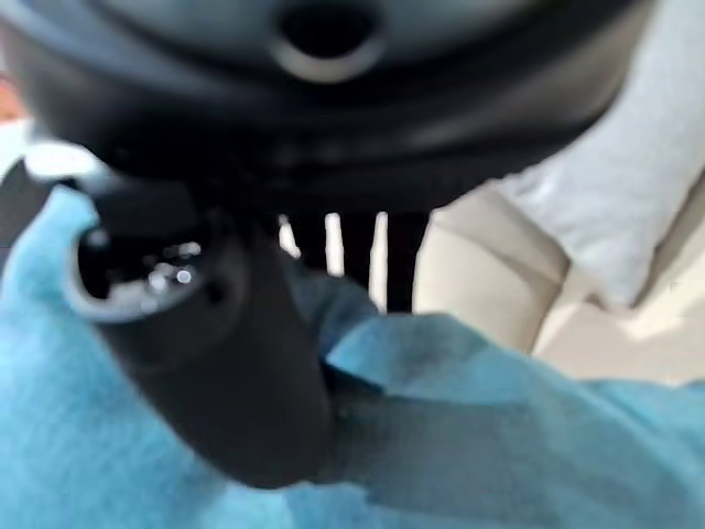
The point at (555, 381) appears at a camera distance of 14.3 centimeters.
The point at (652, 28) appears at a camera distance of 22.7 centimeters.
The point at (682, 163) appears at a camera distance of 23.9 centimeters.
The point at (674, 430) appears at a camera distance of 13.0 centimeters.
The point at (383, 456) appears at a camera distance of 10.5 centimeters.
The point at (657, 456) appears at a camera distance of 12.8 centimeters.
